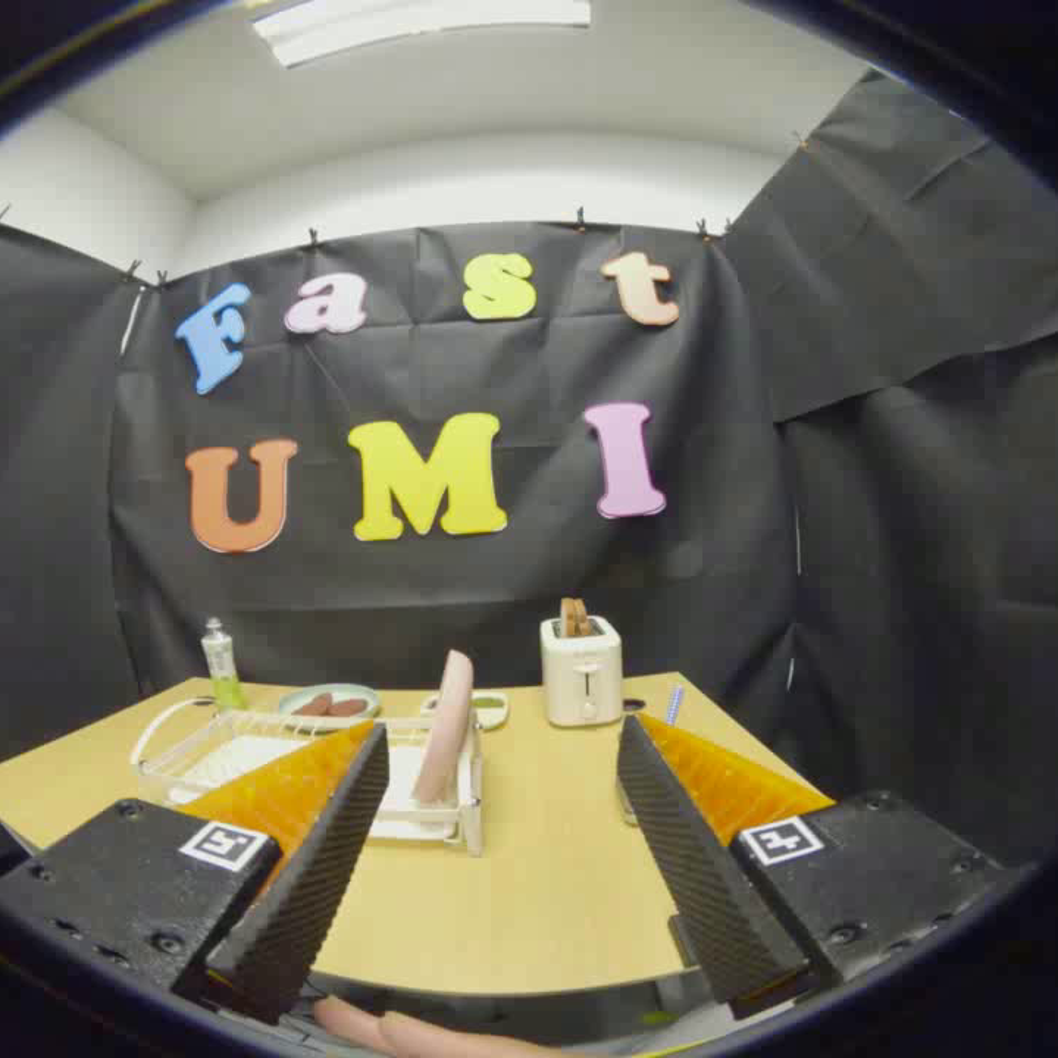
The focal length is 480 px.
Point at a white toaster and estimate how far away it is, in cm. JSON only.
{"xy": [581, 670], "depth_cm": 68.2}
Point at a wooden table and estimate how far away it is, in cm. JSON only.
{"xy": [520, 882], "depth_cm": 31.2}
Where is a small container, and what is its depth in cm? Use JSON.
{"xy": [670, 707], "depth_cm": 68.1}
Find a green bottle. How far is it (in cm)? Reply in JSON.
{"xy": [224, 669], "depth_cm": 73.3}
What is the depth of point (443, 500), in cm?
102.2
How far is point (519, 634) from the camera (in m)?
1.011
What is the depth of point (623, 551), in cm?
102.1
